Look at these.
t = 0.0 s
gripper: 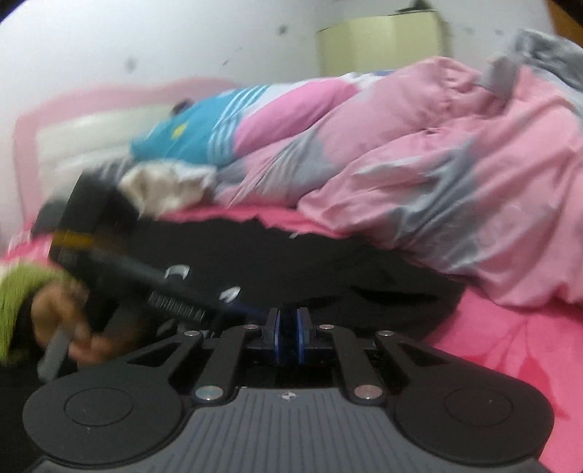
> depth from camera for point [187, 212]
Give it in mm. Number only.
602
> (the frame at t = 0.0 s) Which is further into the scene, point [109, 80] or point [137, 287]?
point [109, 80]
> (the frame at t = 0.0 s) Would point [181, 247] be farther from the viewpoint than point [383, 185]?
yes
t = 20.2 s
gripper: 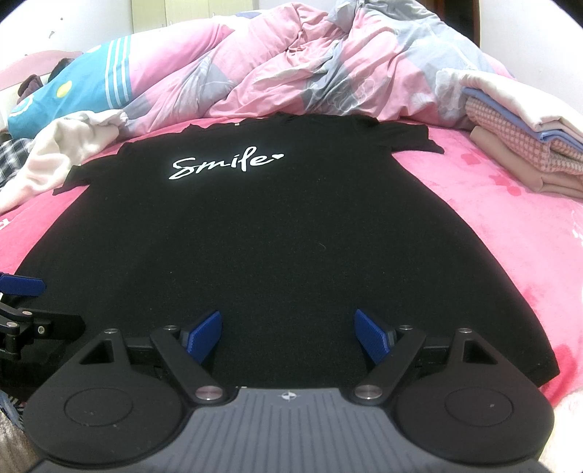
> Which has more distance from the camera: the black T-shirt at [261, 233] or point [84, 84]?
point [84, 84]
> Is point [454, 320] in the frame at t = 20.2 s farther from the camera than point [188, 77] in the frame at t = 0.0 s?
no
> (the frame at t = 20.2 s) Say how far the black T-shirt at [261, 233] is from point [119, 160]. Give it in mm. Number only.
401
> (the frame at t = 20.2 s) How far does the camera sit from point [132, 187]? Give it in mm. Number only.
321
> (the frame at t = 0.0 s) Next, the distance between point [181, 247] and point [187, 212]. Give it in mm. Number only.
231
